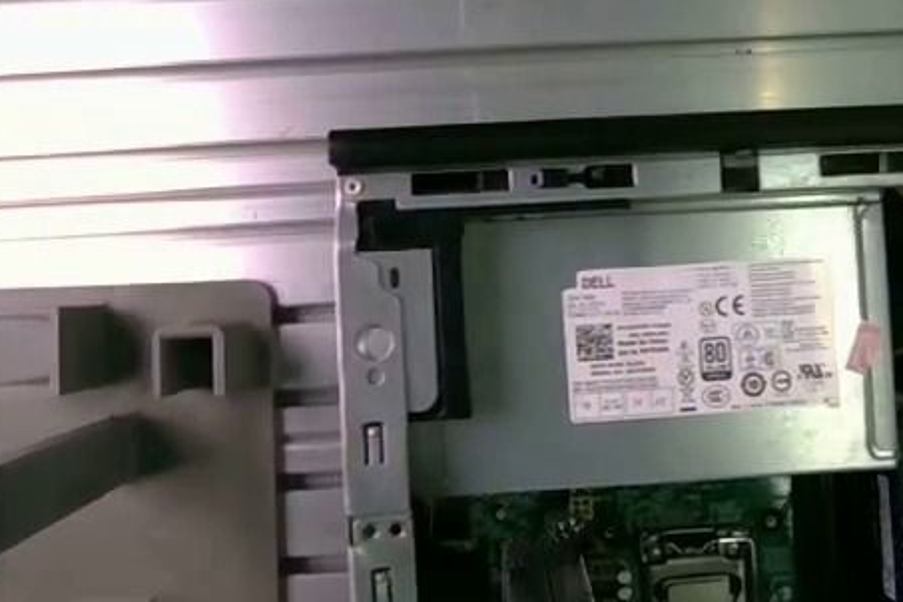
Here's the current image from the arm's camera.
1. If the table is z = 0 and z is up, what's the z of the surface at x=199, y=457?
0 centimetres.
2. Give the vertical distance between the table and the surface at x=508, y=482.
15 centimetres.
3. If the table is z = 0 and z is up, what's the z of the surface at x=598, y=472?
15 centimetres.
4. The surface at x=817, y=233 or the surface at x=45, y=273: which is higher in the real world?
The surface at x=817, y=233.
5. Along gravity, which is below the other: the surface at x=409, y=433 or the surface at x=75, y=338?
The surface at x=75, y=338.
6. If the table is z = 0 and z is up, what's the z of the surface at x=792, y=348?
15 centimetres.
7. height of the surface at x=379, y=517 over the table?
17 centimetres.
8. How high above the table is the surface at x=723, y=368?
15 centimetres.
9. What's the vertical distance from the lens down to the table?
38 centimetres.
